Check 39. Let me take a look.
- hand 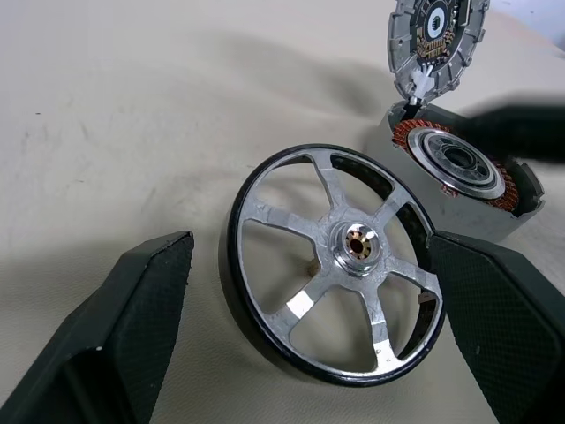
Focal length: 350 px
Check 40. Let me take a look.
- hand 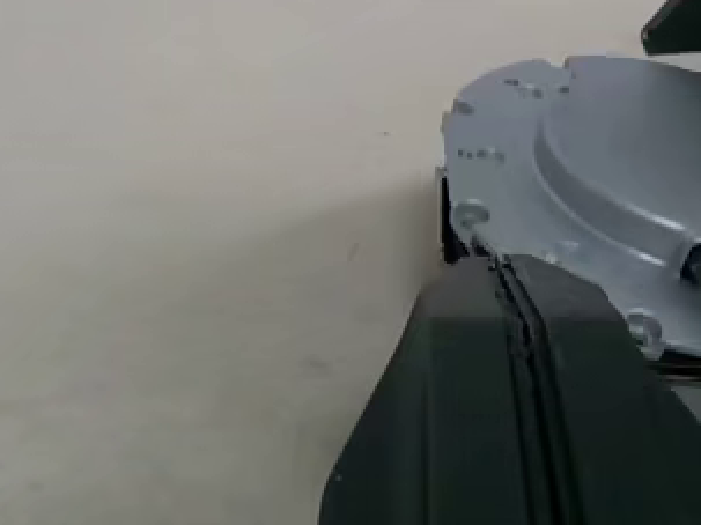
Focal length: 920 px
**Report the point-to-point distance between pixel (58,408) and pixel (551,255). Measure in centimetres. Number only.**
9.1

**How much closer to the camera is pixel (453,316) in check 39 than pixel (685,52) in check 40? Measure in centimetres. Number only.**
10.1

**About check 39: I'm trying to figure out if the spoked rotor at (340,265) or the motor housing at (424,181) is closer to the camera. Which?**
spoked rotor

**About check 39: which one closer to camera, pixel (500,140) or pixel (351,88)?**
pixel (500,140)

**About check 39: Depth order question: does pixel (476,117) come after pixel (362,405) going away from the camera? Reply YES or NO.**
YES

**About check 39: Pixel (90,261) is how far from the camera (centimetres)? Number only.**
11.4

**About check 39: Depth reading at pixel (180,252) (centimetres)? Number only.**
9.1

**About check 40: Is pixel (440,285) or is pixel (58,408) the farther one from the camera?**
pixel (58,408)

